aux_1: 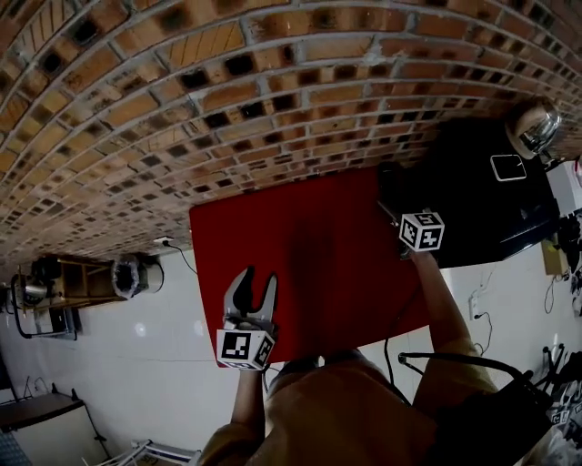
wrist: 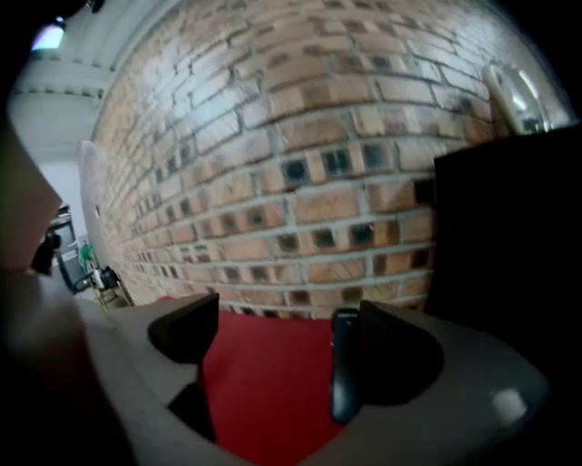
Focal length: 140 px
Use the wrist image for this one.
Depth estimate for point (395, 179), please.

8.1 inches.

